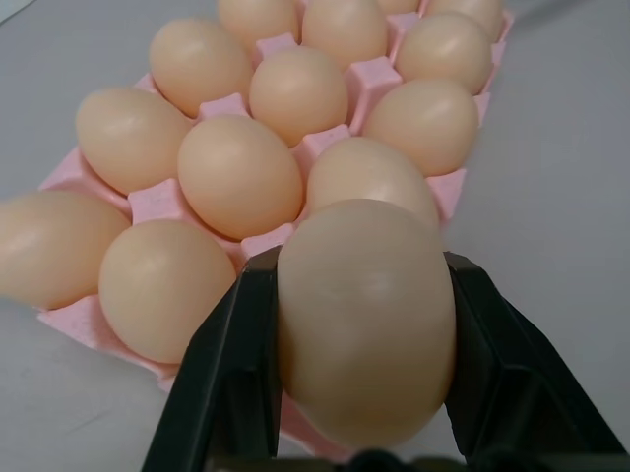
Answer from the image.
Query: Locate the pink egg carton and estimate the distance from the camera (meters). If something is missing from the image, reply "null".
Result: [158, 202], 0.13 meters
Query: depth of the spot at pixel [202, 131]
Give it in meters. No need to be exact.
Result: 0.12 meters
